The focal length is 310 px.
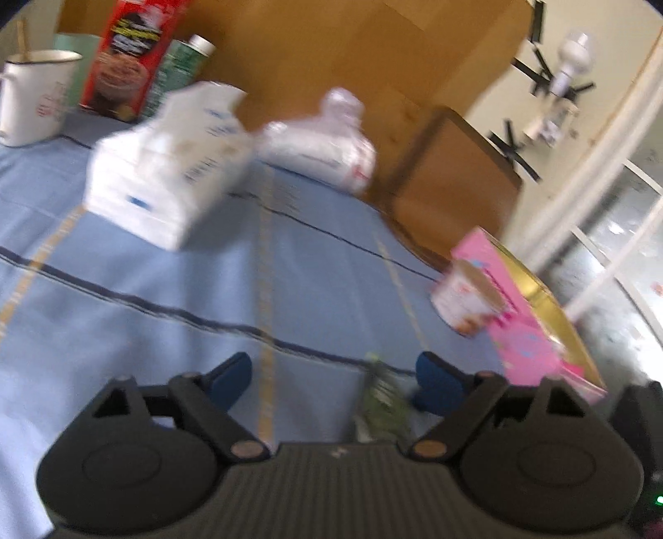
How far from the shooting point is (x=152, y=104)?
28.0 cm

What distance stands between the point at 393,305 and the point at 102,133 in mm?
372

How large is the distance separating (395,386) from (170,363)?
0.507ft

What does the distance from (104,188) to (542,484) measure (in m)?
0.252

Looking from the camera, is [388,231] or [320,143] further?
[388,231]

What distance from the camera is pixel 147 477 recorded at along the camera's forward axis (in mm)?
42

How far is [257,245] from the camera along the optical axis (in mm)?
251

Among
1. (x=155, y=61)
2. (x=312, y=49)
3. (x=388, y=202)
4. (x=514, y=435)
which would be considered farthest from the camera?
(x=388, y=202)

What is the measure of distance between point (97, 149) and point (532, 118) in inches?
30.10

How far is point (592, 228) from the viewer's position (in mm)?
631

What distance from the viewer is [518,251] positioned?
2.599 ft

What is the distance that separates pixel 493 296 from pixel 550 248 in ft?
1.949

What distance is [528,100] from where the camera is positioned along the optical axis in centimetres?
48.9

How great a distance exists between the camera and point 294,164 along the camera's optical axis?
404 mm

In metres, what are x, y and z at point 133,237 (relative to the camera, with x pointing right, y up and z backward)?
(-0.141, 0.032, -0.177)

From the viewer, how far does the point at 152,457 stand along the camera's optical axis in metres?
0.048

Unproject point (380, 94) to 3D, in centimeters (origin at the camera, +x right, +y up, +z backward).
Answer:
(7.3, 32.6, -45.5)

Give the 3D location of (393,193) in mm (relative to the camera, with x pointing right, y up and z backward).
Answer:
(101, 165, -537)

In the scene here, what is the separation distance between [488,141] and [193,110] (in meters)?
0.593

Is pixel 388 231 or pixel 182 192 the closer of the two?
pixel 182 192

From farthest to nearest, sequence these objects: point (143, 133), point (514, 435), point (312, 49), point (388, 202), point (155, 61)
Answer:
point (388, 202) > point (312, 49) > point (155, 61) > point (143, 133) > point (514, 435)

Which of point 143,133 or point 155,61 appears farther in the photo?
point 155,61

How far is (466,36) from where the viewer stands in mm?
377
